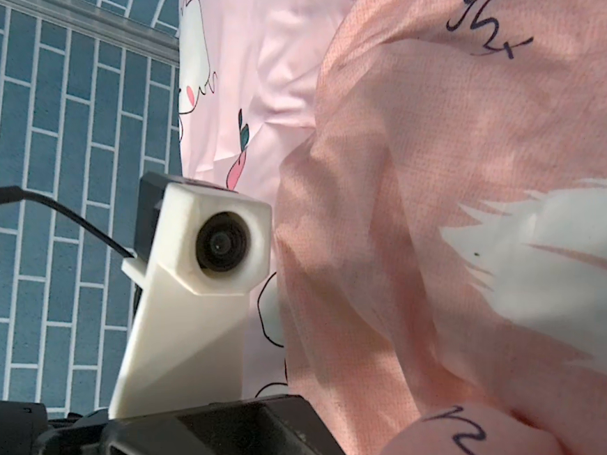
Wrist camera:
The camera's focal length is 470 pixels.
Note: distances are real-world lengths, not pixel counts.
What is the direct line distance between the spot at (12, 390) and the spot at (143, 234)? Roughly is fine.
Roughly 0.71 m
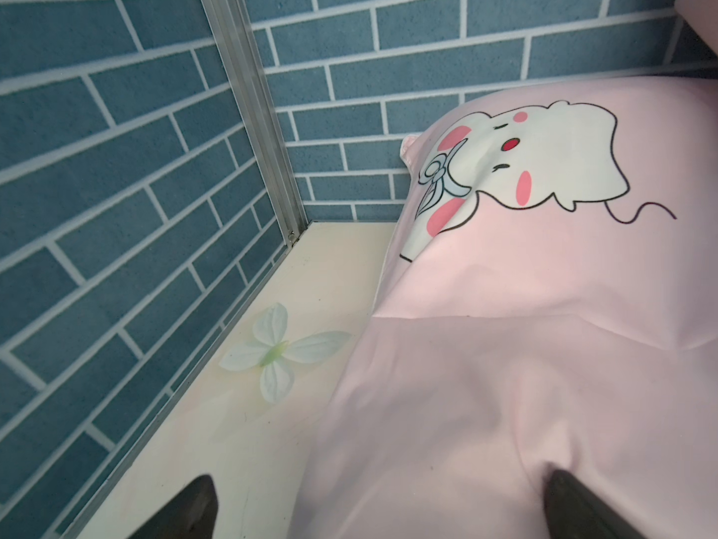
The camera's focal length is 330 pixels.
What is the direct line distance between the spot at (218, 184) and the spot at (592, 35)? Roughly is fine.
Roughly 0.41 m
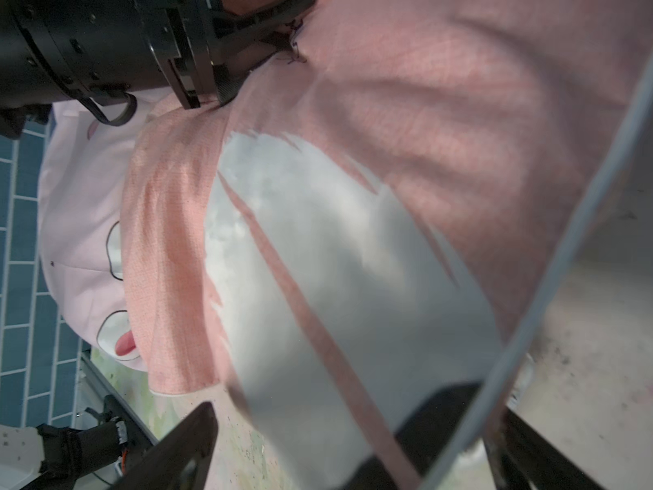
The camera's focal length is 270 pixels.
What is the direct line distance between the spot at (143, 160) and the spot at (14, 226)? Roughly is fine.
Roughly 0.60 m
